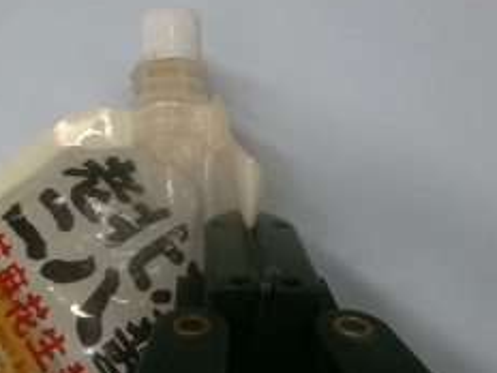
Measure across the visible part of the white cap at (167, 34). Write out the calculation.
Real span: about 1.6 cm
Edges: (142, 34), (200, 34)
Span in pixels = 200 - 142 = 58 px
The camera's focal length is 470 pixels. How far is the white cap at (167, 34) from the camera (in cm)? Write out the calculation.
Depth = focal length * real span / span in pixels = 470 * 1.6 / 58 = 13.0 cm
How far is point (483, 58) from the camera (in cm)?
15.4
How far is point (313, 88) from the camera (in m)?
0.153
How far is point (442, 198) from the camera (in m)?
0.133
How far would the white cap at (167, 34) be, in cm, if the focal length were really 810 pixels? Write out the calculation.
Depth = focal length * real span / span in pixels = 810 * 1.6 / 58 = 22.3 cm
